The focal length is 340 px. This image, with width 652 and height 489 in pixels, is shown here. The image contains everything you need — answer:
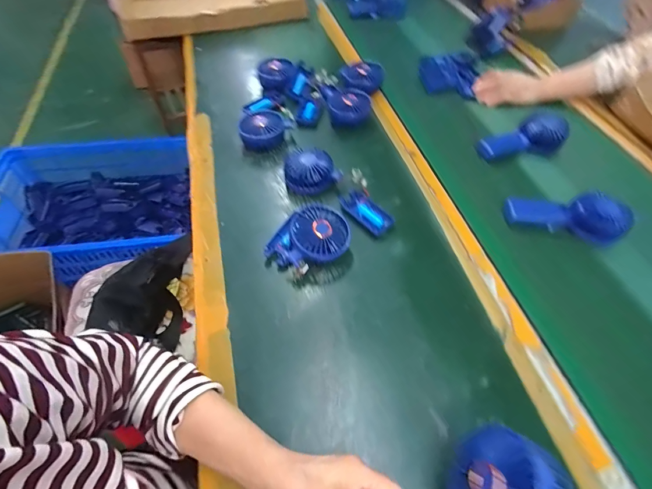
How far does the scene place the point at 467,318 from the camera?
463mm

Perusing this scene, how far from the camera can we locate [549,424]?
0.388 metres

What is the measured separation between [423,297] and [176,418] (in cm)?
33.8

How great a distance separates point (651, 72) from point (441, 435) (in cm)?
92.7

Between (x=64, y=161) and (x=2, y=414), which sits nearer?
(x=2, y=414)

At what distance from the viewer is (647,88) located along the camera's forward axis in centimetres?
82.6

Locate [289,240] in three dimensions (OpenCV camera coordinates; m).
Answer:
(-0.055, -0.007, 0.514)

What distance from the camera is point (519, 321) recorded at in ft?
1.545

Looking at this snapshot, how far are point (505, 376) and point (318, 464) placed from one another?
0.261 metres

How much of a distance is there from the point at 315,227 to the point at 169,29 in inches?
34.99

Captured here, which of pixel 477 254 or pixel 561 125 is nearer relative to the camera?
pixel 477 254

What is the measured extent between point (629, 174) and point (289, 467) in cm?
95.1

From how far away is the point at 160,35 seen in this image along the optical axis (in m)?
1.001

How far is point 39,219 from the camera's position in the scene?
1275 millimetres

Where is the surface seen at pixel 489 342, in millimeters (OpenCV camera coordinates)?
(212, 127, 443)

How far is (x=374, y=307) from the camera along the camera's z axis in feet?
1.587

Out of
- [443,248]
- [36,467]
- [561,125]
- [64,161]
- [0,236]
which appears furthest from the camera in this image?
[64,161]

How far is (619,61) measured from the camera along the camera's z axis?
75.4 centimetres

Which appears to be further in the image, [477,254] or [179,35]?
[179,35]

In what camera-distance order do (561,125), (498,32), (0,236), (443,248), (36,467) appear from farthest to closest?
1. (0,236)
2. (498,32)
3. (561,125)
4. (443,248)
5. (36,467)

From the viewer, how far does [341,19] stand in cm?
111.2

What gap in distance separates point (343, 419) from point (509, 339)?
237 mm

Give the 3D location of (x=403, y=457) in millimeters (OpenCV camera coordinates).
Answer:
(84, 230, 367)
